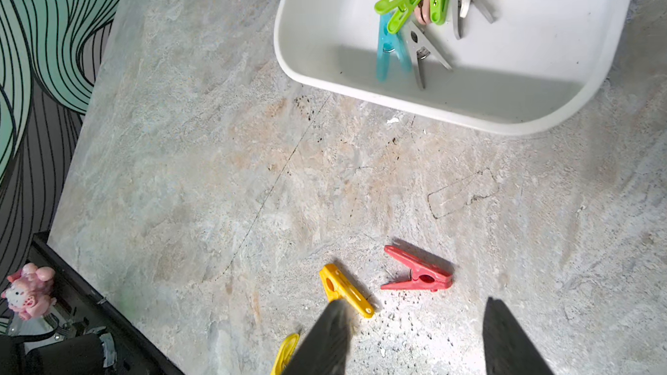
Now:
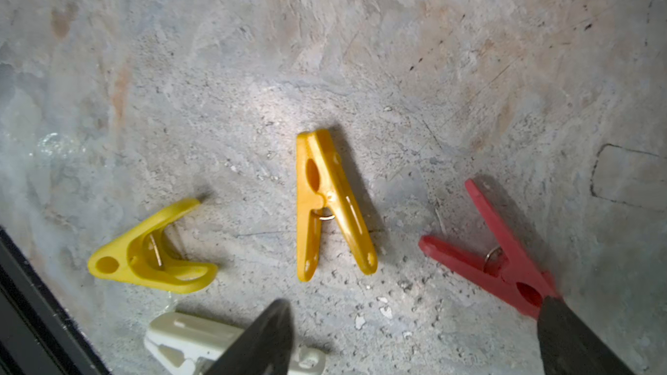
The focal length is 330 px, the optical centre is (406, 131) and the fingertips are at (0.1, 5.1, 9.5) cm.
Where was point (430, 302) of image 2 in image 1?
[405, 318]
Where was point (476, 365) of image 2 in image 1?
[440, 339]
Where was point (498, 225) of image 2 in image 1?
[406, 260]
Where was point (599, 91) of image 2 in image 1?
[414, 177]
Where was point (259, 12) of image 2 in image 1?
[293, 232]
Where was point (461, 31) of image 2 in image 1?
[360, 190]
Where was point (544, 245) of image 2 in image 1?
[431, 255]
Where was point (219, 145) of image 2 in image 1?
[297, 300]
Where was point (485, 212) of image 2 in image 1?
[398, 258]
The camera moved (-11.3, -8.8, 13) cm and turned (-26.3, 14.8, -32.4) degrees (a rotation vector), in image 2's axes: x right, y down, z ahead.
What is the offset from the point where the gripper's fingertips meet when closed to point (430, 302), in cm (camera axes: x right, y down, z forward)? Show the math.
Match in image 1: (405, 318)
Lens distortion: small
Corrected for the turn = (405, 318) rotated by (26.3, -14.8, 32.4) degrees = (271, 112)
Shift in y = 112 - 302 = -190 px
Pixels from centre = 112 - 131 = -19 px
Depth = (focal length * move down - pixels from centre * move ahead) / shift = (330 * (-8.8) - (-19) * 13) / (-190) = (-2904 - (-247)) / (-190) = -2657 / (-190) = 14.0 cm
Right of the camera: about 1.0 cm
Down from the camera: about 6.7 cm
From the fingertips = (right, down, depth) - fingertips = (1.0, 6.7, 14.0) - (0.1, 5.1, 9.5) = (0.9, 1.6, 4.5) cm
Would closing now pinch that exact spot? no
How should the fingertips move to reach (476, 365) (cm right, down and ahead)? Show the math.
Match in image 1: (440, 339)
Lens distortion: small
Corrected for the turn = (440, 339) rotated by (26.3, -14.8, 32.4) degrees = (293, 141)
Shift in y = 141 - 365 = -224 px
Pixels from centre = 141 - 131 = 10 px
Depth = (focal length * move down - pixels from centre * move ahead) / shift = (330 * (-8.8) - 10 * 13) / (-224) = (-2904 - 130) / (-224) = -3034 / (-224) = 13.5 cm
Right of the camera: about 2.8 cm
Down from the camera: about 9.0 cm
From the fingertips = (right, down, depth) - fingertips = (2.8, 9.0, 13.5) - (0.1, 5.1, 9.5) = (2.7, 3.9, 4.0) cm
Would closing now pinch that exact spot? no
